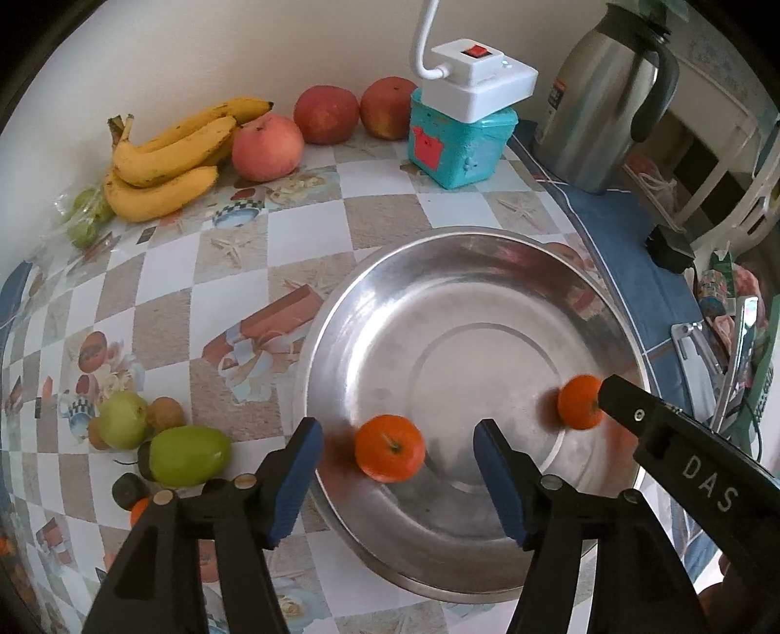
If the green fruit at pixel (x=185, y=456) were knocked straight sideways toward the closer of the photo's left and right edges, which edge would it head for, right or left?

left

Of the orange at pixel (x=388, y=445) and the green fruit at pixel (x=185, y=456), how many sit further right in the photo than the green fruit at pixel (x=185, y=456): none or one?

one

